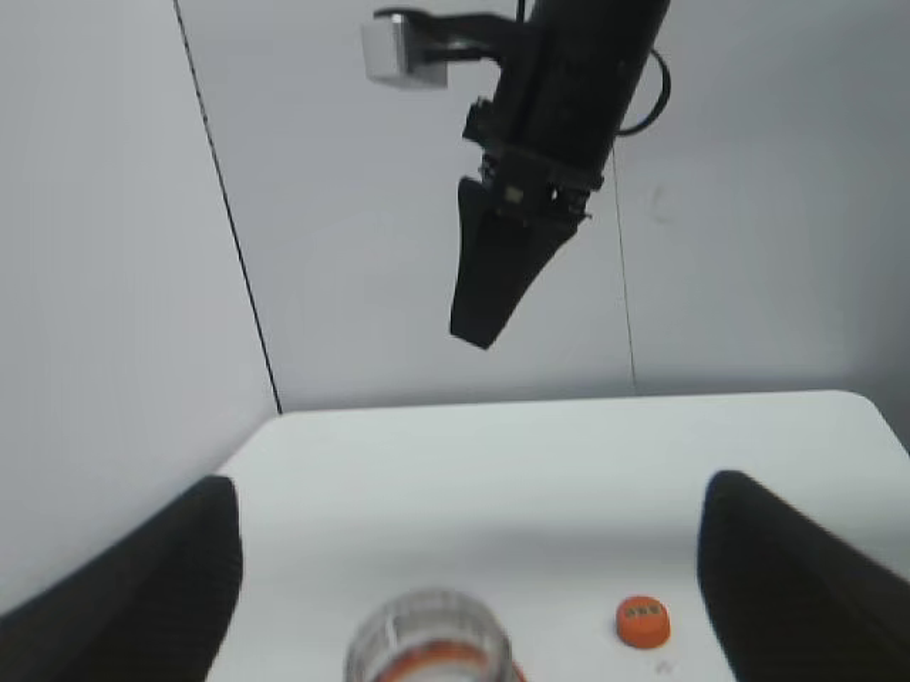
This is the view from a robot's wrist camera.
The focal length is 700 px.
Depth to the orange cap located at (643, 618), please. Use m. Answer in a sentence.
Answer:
The orange cap located at (643, 618) lies at roughly 0.395 metres from the camera.
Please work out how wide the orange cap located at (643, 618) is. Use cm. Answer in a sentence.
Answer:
The width across the orange cap located at (643, 618) works out to 2.8 centimetres.
